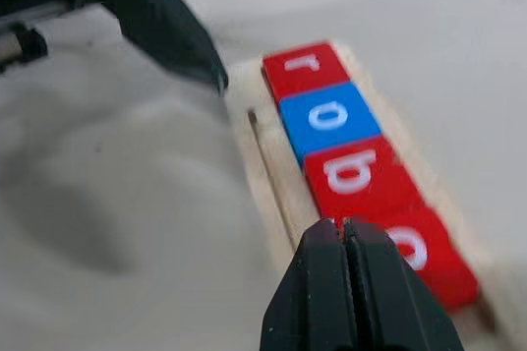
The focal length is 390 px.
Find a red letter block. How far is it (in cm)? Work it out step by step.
Position in the image: (357, 179)
Endpoints: (313, 193), (405, 169)
Apparent size = sqrt((405 - 313)^2 + (193 - 169)^2) = 95 px
Physical size ≈ 3.1 cm
Distance from the camera = focal length * physical size / apparent size = 390 * 3.1 / 95 = 12.7 cm
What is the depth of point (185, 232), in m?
0.130
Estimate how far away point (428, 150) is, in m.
0.140
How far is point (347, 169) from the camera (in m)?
0.128
